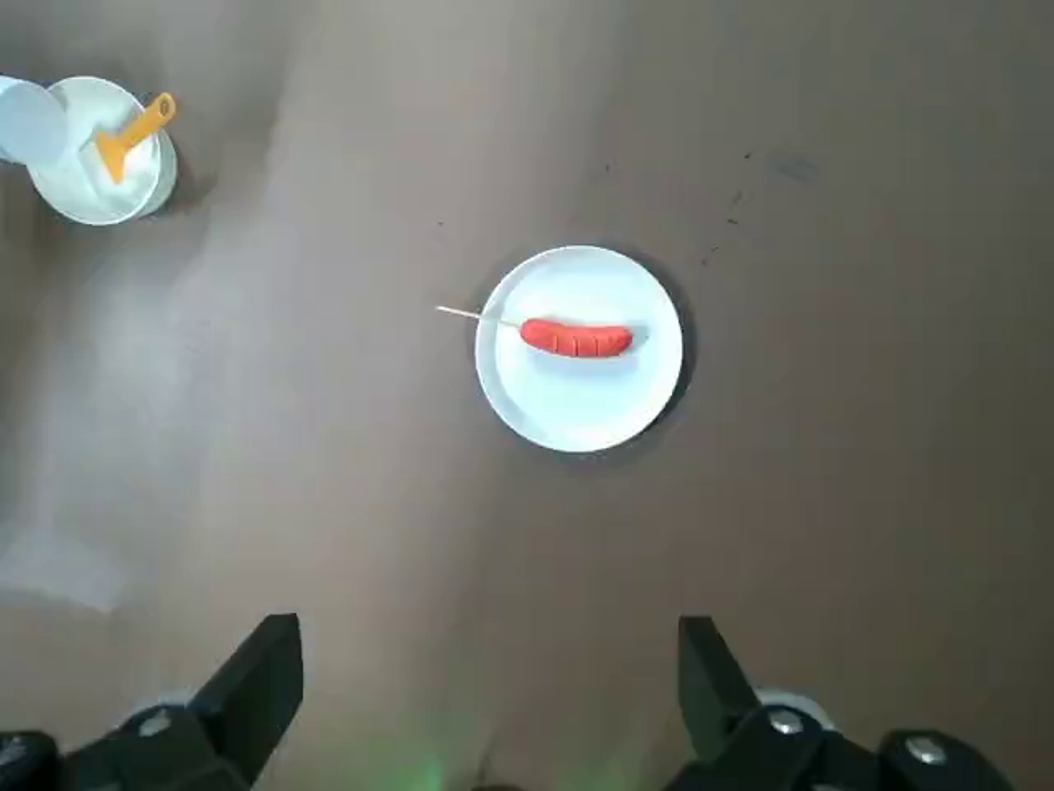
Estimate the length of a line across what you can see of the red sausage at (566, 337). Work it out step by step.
Physical span ≈ 10.0 cm
Edges: (519, 333), (632, 344)
Span in pixels = √((632 − 519)² + (344 − 333)²) = 114 px
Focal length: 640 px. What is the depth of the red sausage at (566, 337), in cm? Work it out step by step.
Distance from the camera = focal length × physical span ÷ span in pixels = 640 × 10.0 ÷ 114 = 56.1 cm
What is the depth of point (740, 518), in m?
0.605
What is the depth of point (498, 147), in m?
0.560
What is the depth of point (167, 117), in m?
0.511
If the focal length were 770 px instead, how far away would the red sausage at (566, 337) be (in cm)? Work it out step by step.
Distance from the camera = focal length × physical span ÷ span in pixels = 770 × 10.0 ÷ 114 = 67.5 cm
